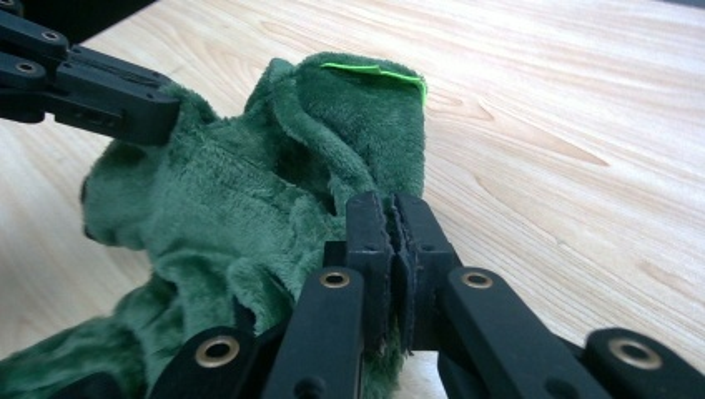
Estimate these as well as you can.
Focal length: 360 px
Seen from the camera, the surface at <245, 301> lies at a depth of 125 millimetres.
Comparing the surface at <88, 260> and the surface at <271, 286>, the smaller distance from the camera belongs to the surface at <271, 286>.
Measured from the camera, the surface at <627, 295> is 166 millimetres away.
